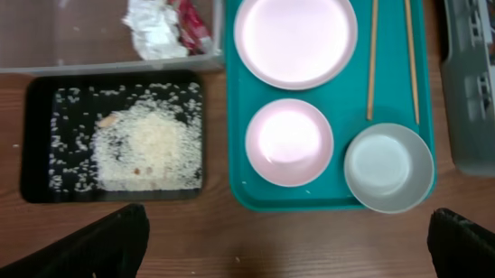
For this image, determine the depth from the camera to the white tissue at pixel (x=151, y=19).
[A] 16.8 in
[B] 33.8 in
[A] 16.8 in
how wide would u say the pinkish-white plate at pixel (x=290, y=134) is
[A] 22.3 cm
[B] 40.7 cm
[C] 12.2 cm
[C] 12.2 cm
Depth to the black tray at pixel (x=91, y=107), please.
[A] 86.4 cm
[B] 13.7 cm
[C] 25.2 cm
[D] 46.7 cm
[D] 46.7 cm
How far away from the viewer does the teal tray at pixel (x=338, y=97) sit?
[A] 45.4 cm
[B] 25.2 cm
[A] 45.4 cm
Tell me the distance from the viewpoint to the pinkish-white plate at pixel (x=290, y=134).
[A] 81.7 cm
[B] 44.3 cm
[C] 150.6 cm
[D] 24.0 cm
[B] 44.3 cm
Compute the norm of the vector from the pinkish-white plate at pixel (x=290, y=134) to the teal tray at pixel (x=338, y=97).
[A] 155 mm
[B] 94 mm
[B] 94 mm
